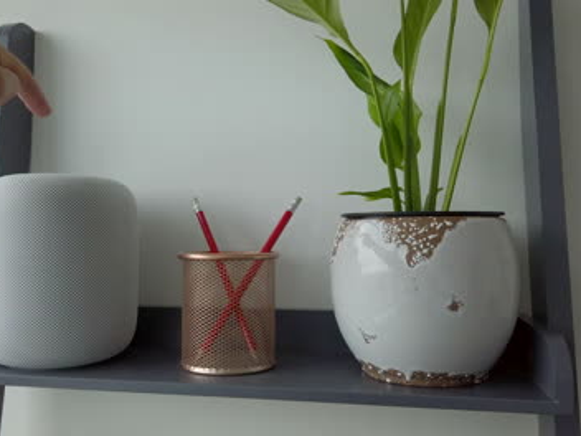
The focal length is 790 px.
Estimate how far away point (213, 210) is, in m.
0.812
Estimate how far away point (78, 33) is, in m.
0.866
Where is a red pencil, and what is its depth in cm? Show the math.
Location: (250, 276)
Endpoints: (205, 349), (299, 197)
Size in the image = √((299 − 205)² + (349 − 197)²) = 179 px
True size ≈ 16.0 cm
Depth = focal length × true size ÷ size in the image = 790 × 16.0 ÷ 179 = 70.6 cm
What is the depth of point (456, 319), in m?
0.610
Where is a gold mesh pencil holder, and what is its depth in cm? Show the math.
Location: (228, 312)
Endpoints: (226, 374), (231, 251)
Size in the image = √((231 − 226)² + (374 − 251)²) = 123 px
True size ≈ 11.0 cm
Depth = focal length × true size ÷ size in the image = 790 × 11.0 ÷ 123 = 70.7 cm
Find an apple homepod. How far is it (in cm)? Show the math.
Location: (55, 270)
Endpoints: (47, 367), (61, 175)
Size in the image = √((61 − 47)² + (367 − 175)²) = 193 px
True size ≈ 17.3 cm
Depth = focal length × true size ÷ size in the image = 790 × 17.3 ÷ 193 = 70.8 cm
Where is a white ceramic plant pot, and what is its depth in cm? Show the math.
Location: (425, 294)
Endpoints: (332, 266), (515, 321)
Size in the image = √((515 − 332)² + (321 − 266)²) = 191 px
True size ≈ 15.1 cm
Depth = focal length × true size ÷ size in the image = 790 × 15.1 ÷ 191 = 62.5 cm
